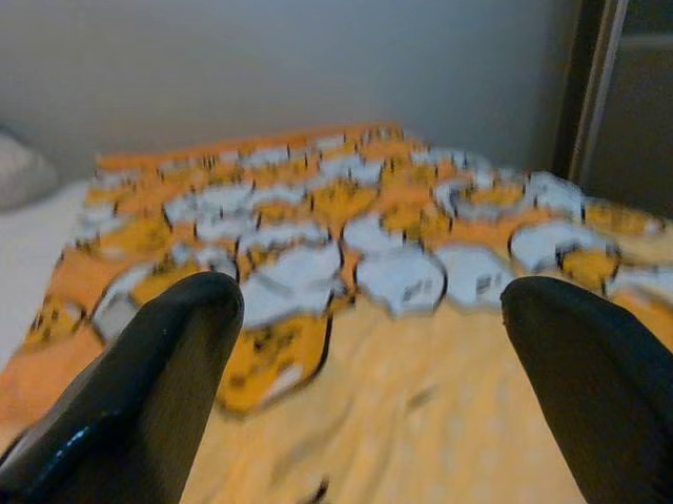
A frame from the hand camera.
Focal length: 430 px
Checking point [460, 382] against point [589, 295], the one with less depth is point [589, 295].
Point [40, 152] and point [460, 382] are 105.3 centimeters apart.
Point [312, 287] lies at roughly 49.5 centimeters from the camera.
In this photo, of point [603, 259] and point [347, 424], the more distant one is point [603, 259].
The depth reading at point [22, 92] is 90.3 centimeters.
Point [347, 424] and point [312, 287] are 20.3 centimeters apart.
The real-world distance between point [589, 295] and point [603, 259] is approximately 48.2 centimeters.
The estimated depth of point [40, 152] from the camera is 96.5 centimeters.
